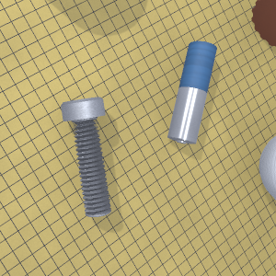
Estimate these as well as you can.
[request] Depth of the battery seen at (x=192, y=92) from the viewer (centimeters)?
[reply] 22.7 cm
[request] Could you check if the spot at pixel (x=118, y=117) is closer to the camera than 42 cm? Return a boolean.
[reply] true
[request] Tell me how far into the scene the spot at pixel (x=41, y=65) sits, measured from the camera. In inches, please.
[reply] 7.9 in
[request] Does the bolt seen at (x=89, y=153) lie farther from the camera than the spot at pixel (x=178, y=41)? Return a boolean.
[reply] false
